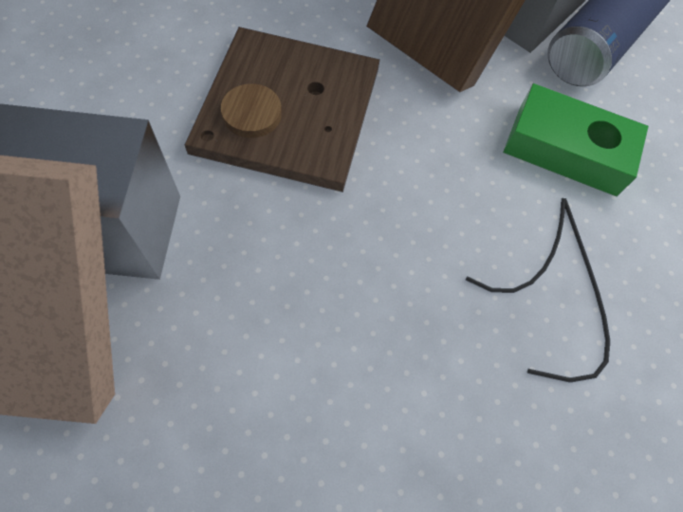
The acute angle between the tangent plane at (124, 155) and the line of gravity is 90 degrees.
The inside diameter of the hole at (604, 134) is 2.6 centimetres.
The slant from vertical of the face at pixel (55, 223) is 42 degrees.
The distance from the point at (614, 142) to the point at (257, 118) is 27.4 centimetres.
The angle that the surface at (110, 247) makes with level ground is 90 degrees.
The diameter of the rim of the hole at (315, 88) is 1.3 centimetres.
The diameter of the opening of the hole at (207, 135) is 1.0 centimetres.
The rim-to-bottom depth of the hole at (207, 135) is 0.5 centimetres.
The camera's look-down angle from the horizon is 65 degrees.
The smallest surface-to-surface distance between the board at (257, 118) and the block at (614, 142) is 11.3 centimetres.
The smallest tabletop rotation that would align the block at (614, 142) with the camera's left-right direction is 24 degrees.
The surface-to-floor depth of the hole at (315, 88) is 1.1 centimetres.
